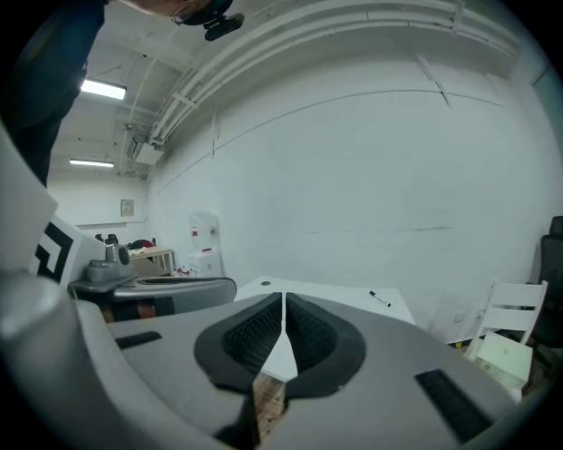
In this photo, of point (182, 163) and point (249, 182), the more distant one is point (182, 163).
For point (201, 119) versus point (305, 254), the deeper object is point (201, 119).
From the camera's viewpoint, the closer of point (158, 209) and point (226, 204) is point (226, 204).
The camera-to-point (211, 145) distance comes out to 1.61 meters.
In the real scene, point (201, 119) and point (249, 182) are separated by 1.79 meters, point to point.
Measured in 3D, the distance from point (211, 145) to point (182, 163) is 0.98 meters.
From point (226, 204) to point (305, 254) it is 1.04 meters.
